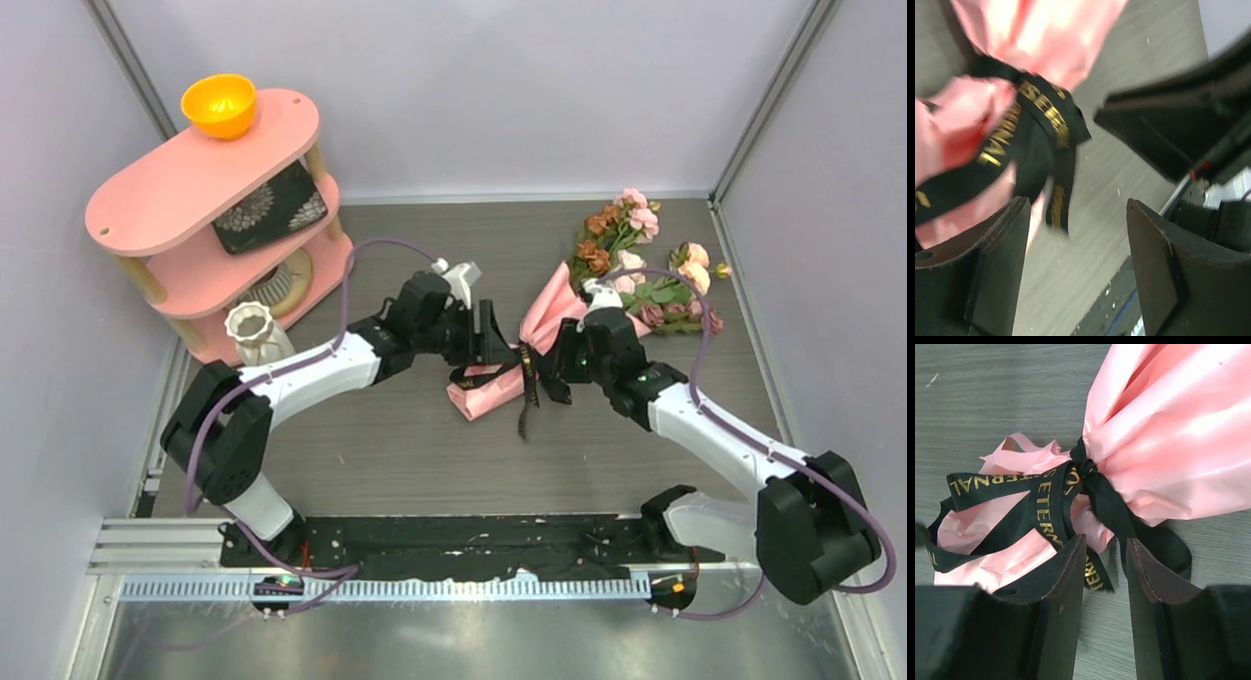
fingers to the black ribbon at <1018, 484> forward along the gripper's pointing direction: 0.044 metres.
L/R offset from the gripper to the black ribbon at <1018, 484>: 0.057 metres to the left.
